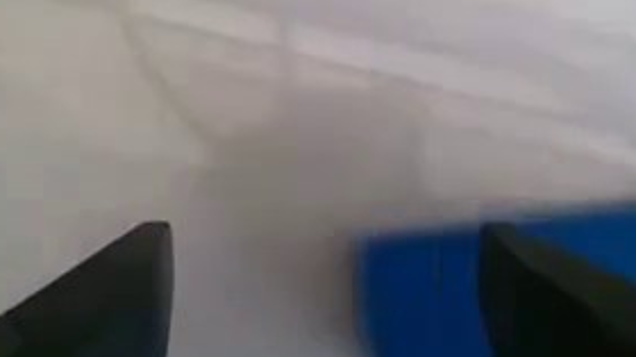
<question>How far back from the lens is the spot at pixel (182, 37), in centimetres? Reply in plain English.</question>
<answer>Measured from the camera, the spot at pixel (182, 37) is 13.9 centimetres away.</answer>
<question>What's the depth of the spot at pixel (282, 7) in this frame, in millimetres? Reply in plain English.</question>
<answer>In this image, the depth of the spot at pixel (282, 7) is roughly 138 millimetres.</answer>
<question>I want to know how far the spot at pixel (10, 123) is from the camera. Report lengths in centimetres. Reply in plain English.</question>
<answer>The camera sees the spot at pixel (10, 123) at a depth of 14.1 centimetres.</answer>
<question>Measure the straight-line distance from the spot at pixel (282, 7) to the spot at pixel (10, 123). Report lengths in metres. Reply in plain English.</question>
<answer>The vector from the spot at pixel (282, 7) to the spot at pixel (10, 123) has a length of 0.058 metres.</answer>
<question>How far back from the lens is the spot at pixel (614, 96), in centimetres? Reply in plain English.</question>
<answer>In camera coordinates, the spot at pixel (614, 96) has a depth of 13.5 centimetres.</answer>
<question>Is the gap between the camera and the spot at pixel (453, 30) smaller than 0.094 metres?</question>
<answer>No.</answer>
